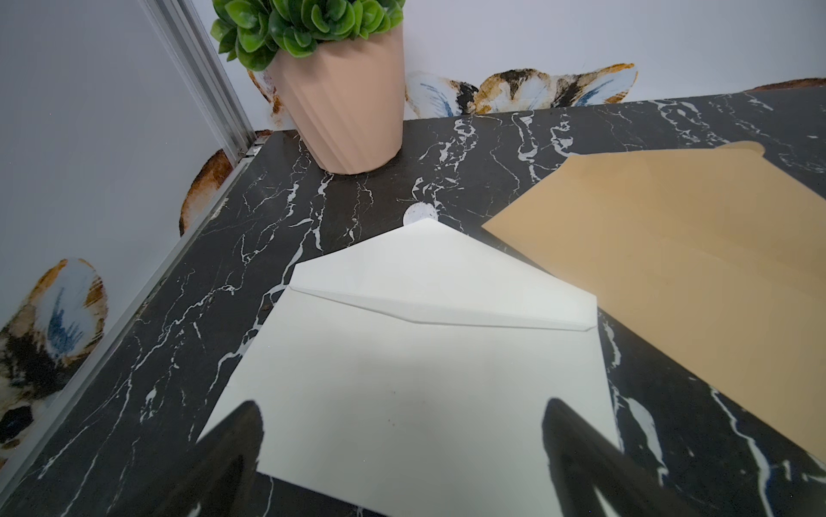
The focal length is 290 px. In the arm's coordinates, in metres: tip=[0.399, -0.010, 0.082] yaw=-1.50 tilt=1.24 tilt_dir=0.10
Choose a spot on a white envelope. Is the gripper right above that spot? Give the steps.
White envelope: at (417, 347)
Spot straight below the gripper: (418, 462)
Gap right in the image ~ 0.001 m
Gap up in the image ~ 0.056 m
Image right, in the arm's axes = (cos(yaw), sin(yaw)) = (cos(-1.50), sin(-1.50)) = (0.071, -0.997)
Image up, in the arm's axes = (-sin(yaw), cos(yaw)) = (0.997, 0.071)
Move = gap right * image right + gap up * image up = 0.001 * (0.071, -0.997) + 0.056 * (0.997, 0.071) = (0.056, 0.003) m
Goal = tip + move = (0.399, -0.010) + (0.056, 0.003) = (0.455, -0.007) m
Length of the move = sqrt(0.056**2 + 0.003**2) = 0.056 m
Lined up (within 0.02 m)? 0.056 >= 0.02, so no
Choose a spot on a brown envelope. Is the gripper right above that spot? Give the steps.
Brown envelope: at (689, 234)
Spot straight below the gripper: (418, 462)
Gap right in the image ~ 0.201 m
Gap up in the image ~ 0.122 m
Image right, in the arm's axes = (cos(yaw), sin(yaw)) = (cos(-1.50), sin(-1.50)) = (0.071, -0.997)
Image up, in the arm's axes = (-sin(yaw), cos(yaw)) = (0.997, 0.071)
Move = gap right * image right + gap up * image up = 0.201 * (0.071, -0.997) + 0.122 * (0.997, 0.071) = (0.136, -0.192) m
Goal = tip + move = (0.399, -0.010) + (0.136, -0.192) = (0.535, -0.202) m
Length of the move = sqrt(0.136**2 + (-0.192)**2) = 0.235 m
Lined up (within 0.02 m)? 0.235 >= 0.02, so no
